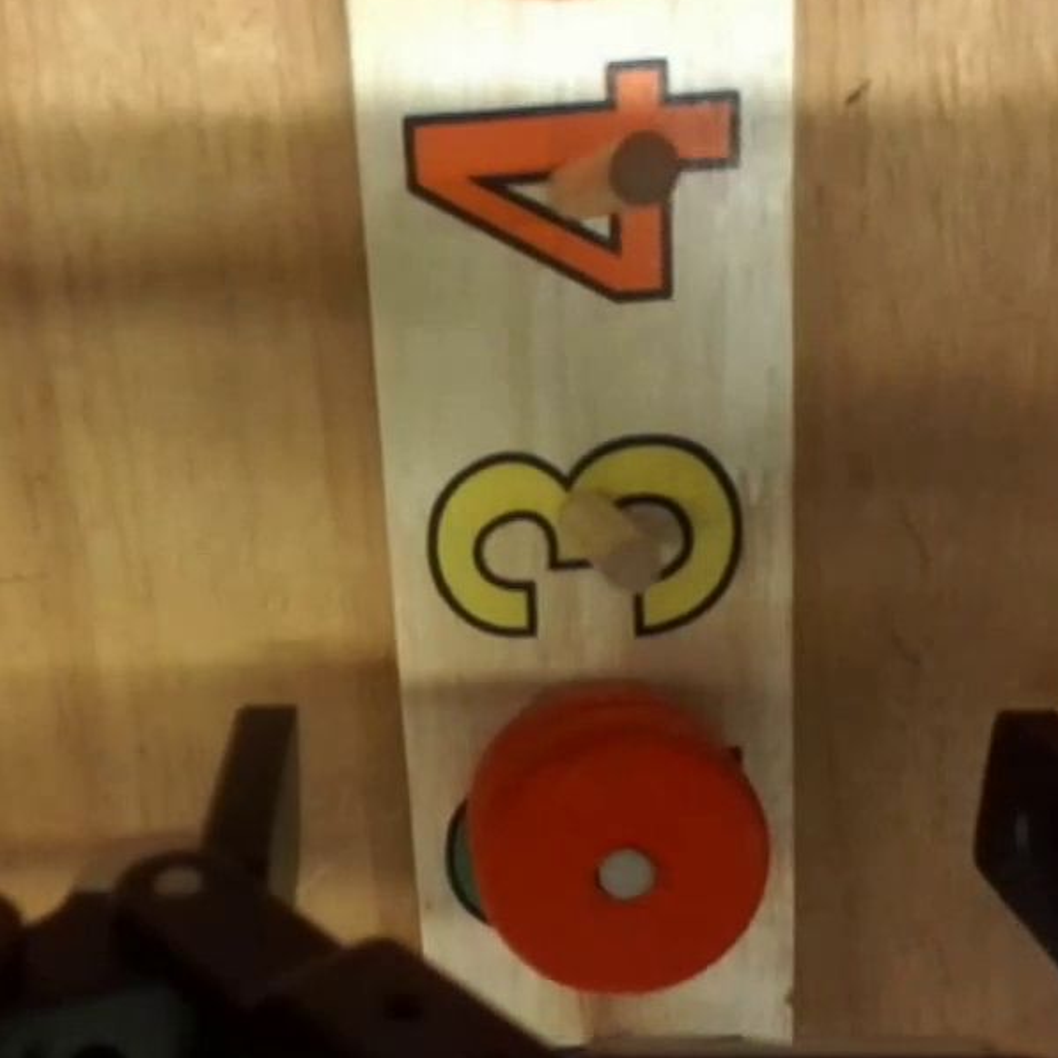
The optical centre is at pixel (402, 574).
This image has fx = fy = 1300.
Estimate where the red disc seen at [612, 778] is relative to the camera in 3D, returning x, y, z in mm with axes x right, y down, z forward.
(27, 26, 166)
